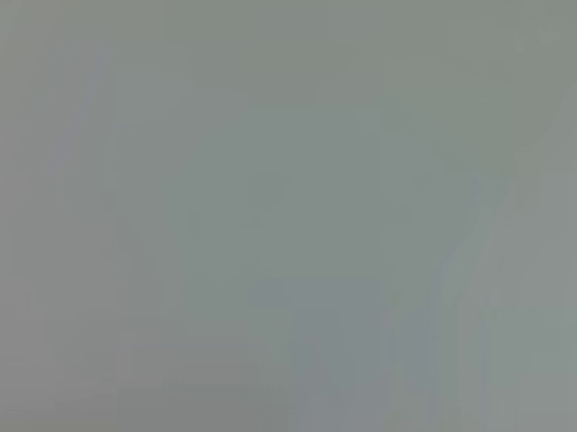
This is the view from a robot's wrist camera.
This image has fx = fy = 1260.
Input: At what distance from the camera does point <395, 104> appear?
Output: 41.6 centimeters
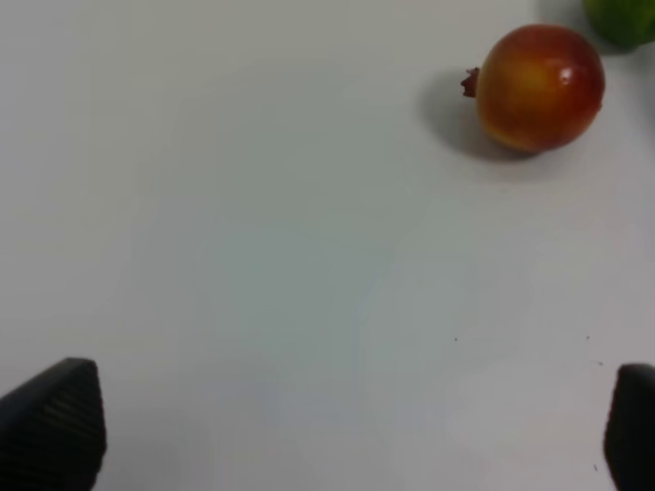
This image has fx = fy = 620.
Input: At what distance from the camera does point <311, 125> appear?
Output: 46.1 centimeters
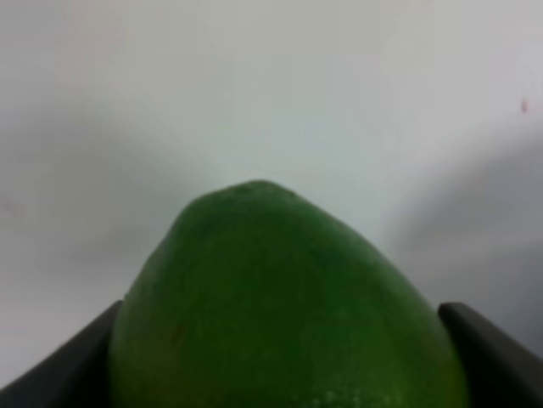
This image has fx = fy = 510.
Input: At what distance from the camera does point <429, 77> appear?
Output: 22.8 centimeters
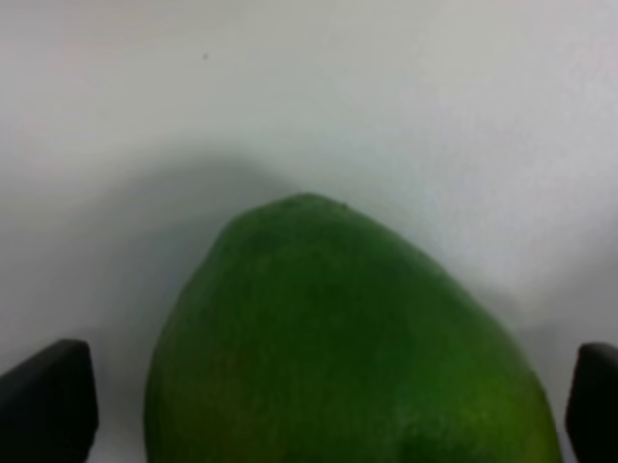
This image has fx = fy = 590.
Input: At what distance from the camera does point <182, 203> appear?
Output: 13.0 centimeters
